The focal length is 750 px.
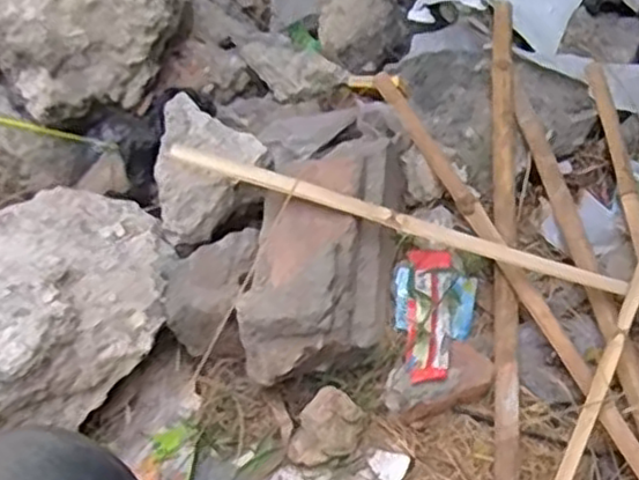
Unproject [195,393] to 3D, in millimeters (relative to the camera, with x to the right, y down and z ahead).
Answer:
(-154, 198, 986)

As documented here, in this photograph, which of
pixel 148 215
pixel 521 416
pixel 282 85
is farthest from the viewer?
pixel 282 85

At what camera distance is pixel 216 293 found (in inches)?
36.07

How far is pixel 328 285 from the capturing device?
34.03 inches

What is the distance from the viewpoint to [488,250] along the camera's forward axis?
3.042ft

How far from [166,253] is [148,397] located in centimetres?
18.5

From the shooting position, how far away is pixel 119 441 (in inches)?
38.60

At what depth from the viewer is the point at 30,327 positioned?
0.84m

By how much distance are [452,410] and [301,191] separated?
1.043ft

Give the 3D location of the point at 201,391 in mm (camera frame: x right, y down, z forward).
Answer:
(-144, 192, 969)

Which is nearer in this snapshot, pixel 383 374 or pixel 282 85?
pixel 383 374

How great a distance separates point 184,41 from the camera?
129.4 cm

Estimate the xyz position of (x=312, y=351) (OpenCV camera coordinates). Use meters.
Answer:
(-0.006, 0.128, 0.864)

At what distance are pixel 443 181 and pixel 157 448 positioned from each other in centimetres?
50.7

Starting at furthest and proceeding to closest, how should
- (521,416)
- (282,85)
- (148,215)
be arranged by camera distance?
(282,85) → (148,215) → (521,416)

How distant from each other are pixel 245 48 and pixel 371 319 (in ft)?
1.90

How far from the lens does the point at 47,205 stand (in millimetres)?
1038

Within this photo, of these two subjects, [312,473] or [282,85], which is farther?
[282,85]

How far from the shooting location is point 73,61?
114.0cm

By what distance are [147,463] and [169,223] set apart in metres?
0.31

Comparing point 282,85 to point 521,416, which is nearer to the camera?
point 521,416

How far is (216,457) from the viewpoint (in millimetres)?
918

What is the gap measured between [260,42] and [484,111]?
0.41m
